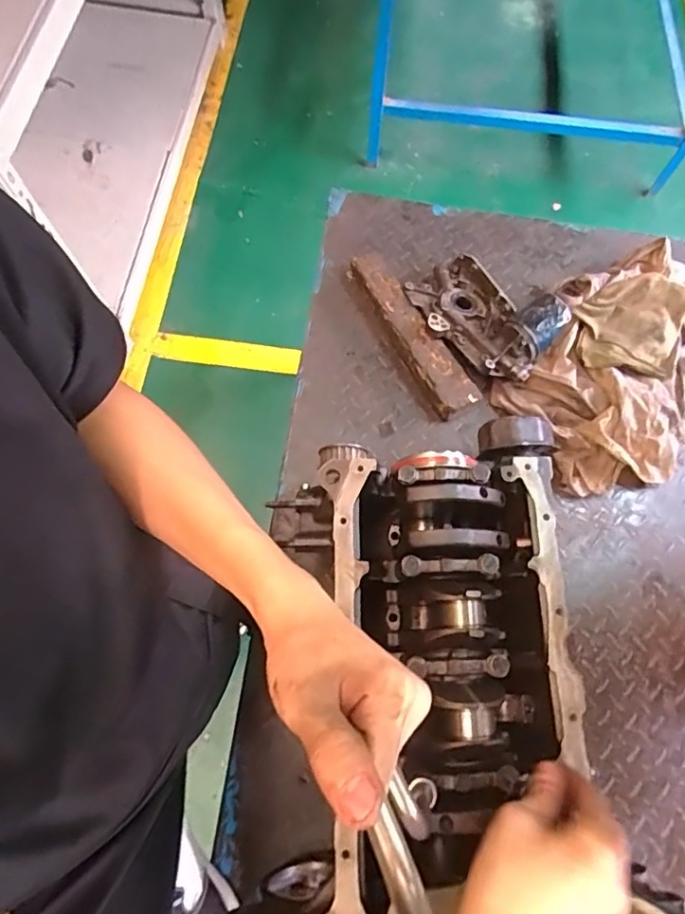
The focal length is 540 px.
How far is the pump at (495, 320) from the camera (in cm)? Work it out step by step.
Endpoints: (403, 285), (525, 379)
True span ~ 25.9 cm
Span in pixels = sqrt((525 - 403)**2 + (379 - 285)**2) = 154 px
Distance = focal length * true span / span in pixels = 540 * 25.9 / 154 = 90.8 cm
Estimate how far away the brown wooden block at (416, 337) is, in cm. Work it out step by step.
Endpoints: (352, 258), (464, 411)
True span ~ 32.1 cm
Span in pixels = sqrt((464 - 352)**2 + (411 - 258)**2) = 190 px
Distance = focal length * true span / span in pixels = 540 * 32.1 / 190 = 91.2 cm
